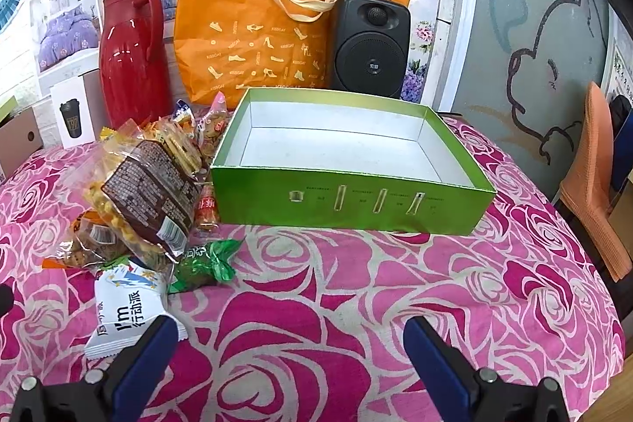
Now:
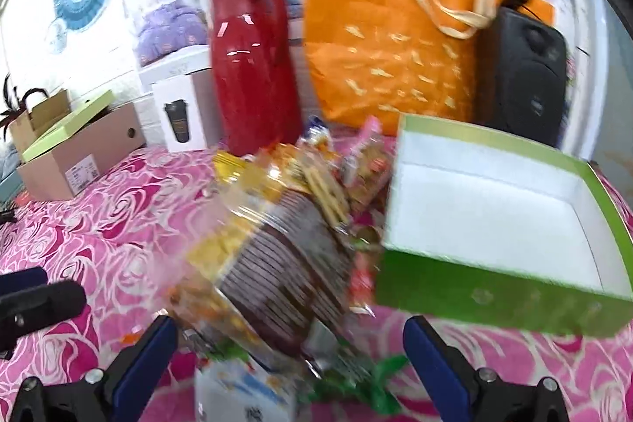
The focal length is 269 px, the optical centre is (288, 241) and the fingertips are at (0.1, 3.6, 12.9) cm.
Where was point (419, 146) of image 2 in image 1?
[262, 112]
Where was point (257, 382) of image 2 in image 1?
[136, 275]
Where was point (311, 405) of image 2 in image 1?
[179, 295]
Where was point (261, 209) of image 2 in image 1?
[126, 150]
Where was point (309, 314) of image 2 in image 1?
[160, 212]
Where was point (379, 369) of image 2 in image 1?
[213, 244]
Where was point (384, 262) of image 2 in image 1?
[214, 182]
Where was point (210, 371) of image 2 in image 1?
[103, 277]
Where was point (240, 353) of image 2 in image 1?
[123, 260]
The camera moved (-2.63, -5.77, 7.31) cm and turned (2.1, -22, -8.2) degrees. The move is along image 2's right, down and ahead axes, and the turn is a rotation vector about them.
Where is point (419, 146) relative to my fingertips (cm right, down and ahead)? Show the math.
Match in image 1: (262, 112)
Lens distortion: too large to triangulate
Estimated depth ≈ 28.2 cm
Right of the camera ≈ 15.8 cm
Down from the camera ≈ -11.5 cm
From the fingertips = (right, down, depth) - fingertips = (15.8, -11.5, 28.2) - (0.1, 3.6, 12.9) = (15.7, -15.1, 15.3) cm
Would the fingertips close on that exact spot? no
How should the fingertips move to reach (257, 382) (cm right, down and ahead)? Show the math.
Match in image 1: (136, 275)
Lens distortion: too large to triangulate
Estimated depth ≈ 13.5 cm
Right of the camera ≈ -1.7 cm
Down from the camera ≈ 7.8 cm
From the fingertips = (right, down, depth) - fingertips = (-1.7, 7.8, 13.5) - (0.1, 3.6, 12.9) = (-1.8, 4.2, 0.6) cm
Would the fingertips close on that exact spot? no
